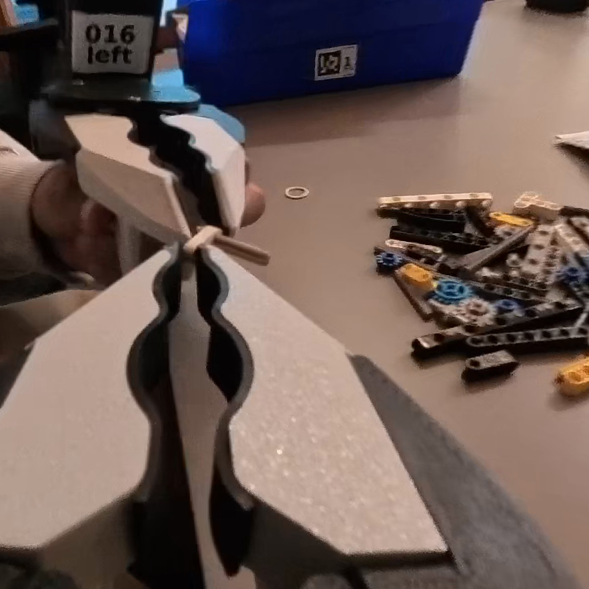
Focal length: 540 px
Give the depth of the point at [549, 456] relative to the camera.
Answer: 23.0 centimeters
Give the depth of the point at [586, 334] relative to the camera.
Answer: 27.7 centimeters
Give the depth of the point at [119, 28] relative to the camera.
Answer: 24.7 centimeters
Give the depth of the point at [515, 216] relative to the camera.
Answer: 35.7 centimeters
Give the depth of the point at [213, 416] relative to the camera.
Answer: 23.8 centimeters
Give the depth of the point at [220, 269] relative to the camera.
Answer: 11.8 centimeters
